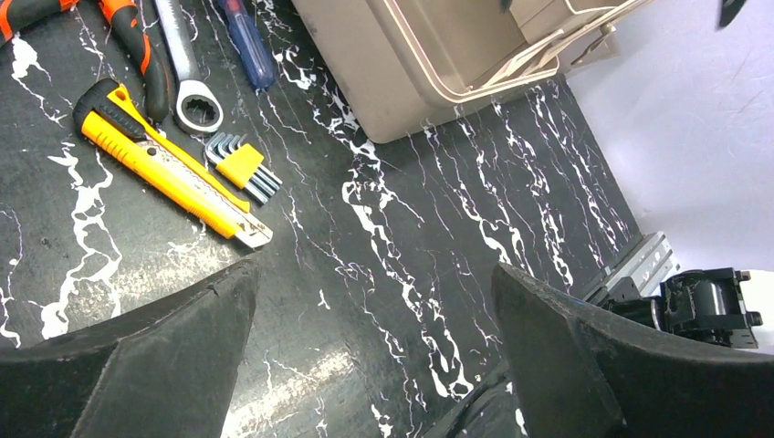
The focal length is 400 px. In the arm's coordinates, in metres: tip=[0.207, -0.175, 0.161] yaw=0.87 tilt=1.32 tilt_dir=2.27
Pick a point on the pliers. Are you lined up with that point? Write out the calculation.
Pliers: pixel (124, 20)
Spot straight below the gripper: (248, 319)
Error right in the picture ≈ -0.116 m
Error up in the picture ≈ 0.185 m
Picture right, in the arm's axes = (cos(yaw), sin(yaw)) = (cos(0.87), sin(0.87)) = (0.645, 0.764)
Picture up, in the arm's axes = (-sin(yaw), cos(yaw)) = (-0.764, 0.645)
Move = error right × picture right + error up × picture up = -0.116 × (0.645, 0.764) + 0.185 × (-0.764, 0.645) = (-0.216, 0.031) m
Target = tip + move = (0.207, -0.175) + (-0.216, 0.031) = (-0.009, -0.144) m
Distance to move = √((-0.216)² + 0.031²) = 0.218 m
Lined up (within 0.02 m)? 0.218 ≥ 0.02, so no
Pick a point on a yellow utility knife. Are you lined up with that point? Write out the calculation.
Yellow utility knife: pixel (111, 123)
Spot straight below the gripper: (248, 319)
Error right in the picture ≈ -0.105 m
Error up in the picture ≈ 0.105 m
Picture right, in the arm's axes = (cos(yaw), sin(yaw)) = (cos(0.87), sin(0.87)) = (0.645, 0.764)
Picture up, in the arm's axes = (-sin(yaw), cos(yaw)) = (-0.764, 0.645)
Move = error right × picture right + error up × picture up = -0.105 × (0.645, 0.764) + 0.105 × (-0.764, 0.645) = (-0.148, -0.012) m
Target = tip + move = (0.207, -0.175) + (-0.148, -0.012) = (0.059, -0.187) m
Distance to move = √((-0.148)² + (-0.012)²) = 0.148 m
Lined up (within 0.02 m)? 0.148 ≥ 0.02, so no
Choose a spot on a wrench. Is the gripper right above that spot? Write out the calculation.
Wrench: pixel (194, 95)
Spot straight below the gripper: (248, 319)
Error right in the picture ≈ -0.063 m
Error up in the picture ≈ 0.151 m
Picture right, in the arm's axes = (cos(yaw), sin(yaw)) = (cos(0.87), sin(0.87)) = (0.645, 0.764)
Picture up, in the arm's axes = (-sin(yaw), cos(yaw)) = (-0.764, 0.645)
Move = error right × picture right + error up × picture up = -0.063 × (0.645, 0.764) + 0.151 × (-0.764, 0.645) = (-0.156, 0.049) m
Target = tip + move = (0.207, -0.175) + (-0.156, 0.049) = (0.051, -0.126) m
Distance to move = √((-0.156)² + 0.049²) = 0.164 m
Lined up (within 0.02 m)? 0.164 ≥ 0.02, so no
